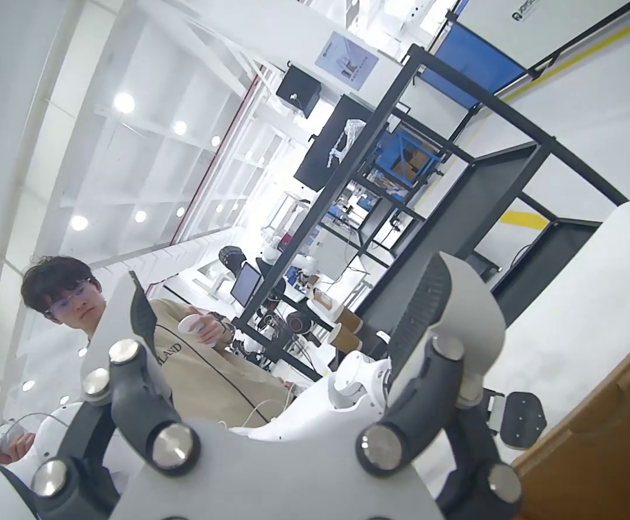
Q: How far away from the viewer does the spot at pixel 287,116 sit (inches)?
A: Roughly 187.9 inches
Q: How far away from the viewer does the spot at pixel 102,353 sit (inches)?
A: Roughly 3.0 inches
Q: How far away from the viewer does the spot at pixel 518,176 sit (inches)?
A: Roughly 23.5 inches
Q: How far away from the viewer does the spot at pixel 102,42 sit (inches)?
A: Roughly 89.4 inches
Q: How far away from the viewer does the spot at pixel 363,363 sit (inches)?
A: Roughly 17.5 inches
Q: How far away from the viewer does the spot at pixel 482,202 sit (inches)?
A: Roughly 26.6 inches
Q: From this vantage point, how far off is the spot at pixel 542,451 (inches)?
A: Roughly 8.8 inches
